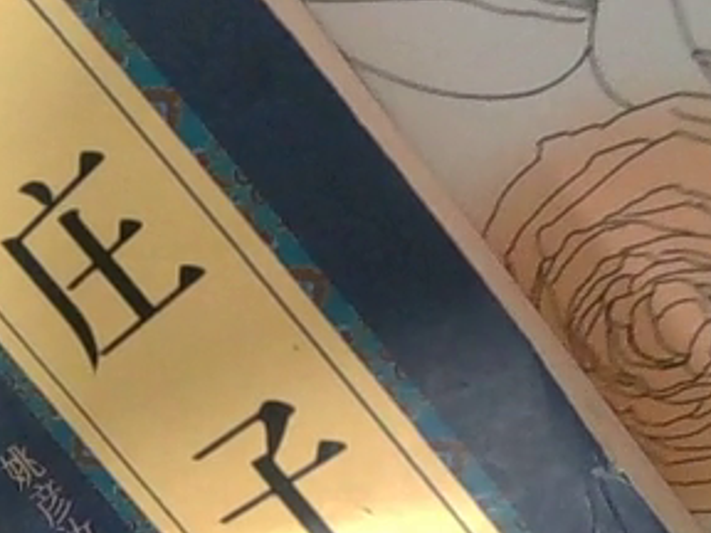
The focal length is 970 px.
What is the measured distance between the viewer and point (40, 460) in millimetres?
97

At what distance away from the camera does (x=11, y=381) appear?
0.095 m

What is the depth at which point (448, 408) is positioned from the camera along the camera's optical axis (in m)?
0.084

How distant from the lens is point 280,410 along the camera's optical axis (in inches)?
3.45

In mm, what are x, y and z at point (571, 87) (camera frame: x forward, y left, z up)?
(83, -18, 15)

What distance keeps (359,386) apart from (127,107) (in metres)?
0.032

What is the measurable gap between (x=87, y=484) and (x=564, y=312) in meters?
0.050

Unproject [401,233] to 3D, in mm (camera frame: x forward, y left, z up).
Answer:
(82, -4, 3)

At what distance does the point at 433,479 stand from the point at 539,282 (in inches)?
0.79

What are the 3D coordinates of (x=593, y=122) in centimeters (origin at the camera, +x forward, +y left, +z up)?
(8.3, -2.0, 1.2)

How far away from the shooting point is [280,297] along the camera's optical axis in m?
0.085

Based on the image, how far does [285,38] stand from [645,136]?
0.101 feet

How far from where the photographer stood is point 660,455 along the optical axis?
0.089 meters

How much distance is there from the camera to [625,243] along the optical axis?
8.5cm

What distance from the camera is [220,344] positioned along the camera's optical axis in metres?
0.087

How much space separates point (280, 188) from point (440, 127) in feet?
0.050

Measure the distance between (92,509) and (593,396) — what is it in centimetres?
5.1

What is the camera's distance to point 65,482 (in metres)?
0.096
